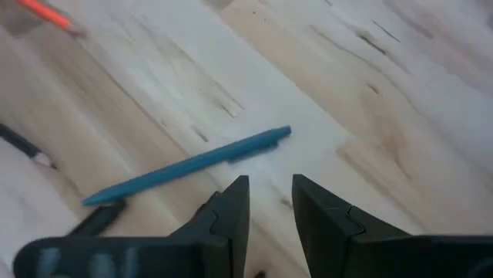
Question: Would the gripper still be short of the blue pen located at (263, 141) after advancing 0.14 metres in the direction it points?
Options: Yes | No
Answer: No

